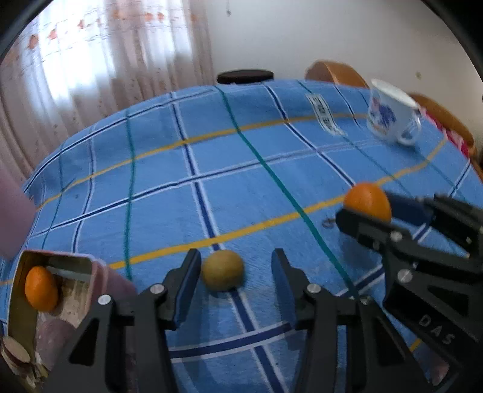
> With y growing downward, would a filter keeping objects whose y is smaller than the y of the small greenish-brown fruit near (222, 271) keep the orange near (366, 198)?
Yes.
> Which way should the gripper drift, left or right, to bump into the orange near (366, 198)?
Right.
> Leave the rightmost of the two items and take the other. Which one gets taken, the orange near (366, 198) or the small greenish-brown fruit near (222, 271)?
The small greenish-brown fruit.
